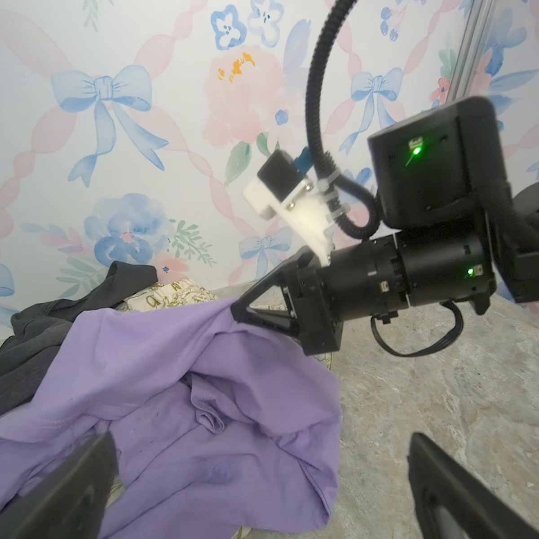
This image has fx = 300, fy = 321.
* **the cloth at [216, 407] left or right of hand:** left
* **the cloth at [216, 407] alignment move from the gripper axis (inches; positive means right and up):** -1.7, -7.1
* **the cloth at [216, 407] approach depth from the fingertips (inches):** 6.8
